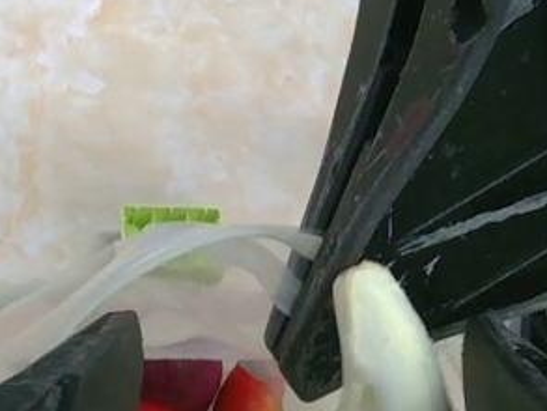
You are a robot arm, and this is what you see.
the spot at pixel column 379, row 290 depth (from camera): 13.5 centimetres
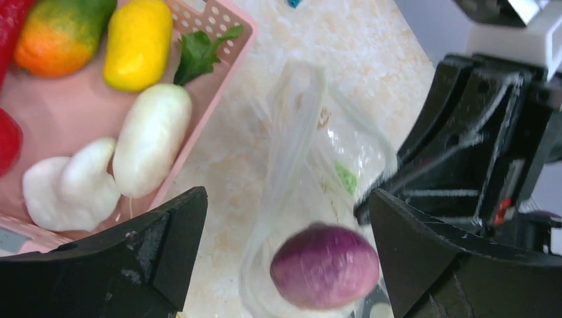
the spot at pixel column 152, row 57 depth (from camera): 30.1 centimetres
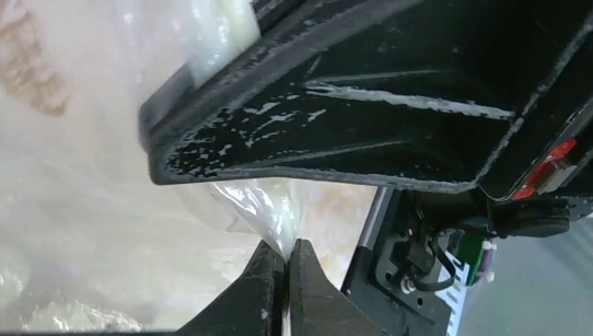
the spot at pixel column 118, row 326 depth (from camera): 24.8 centimetres
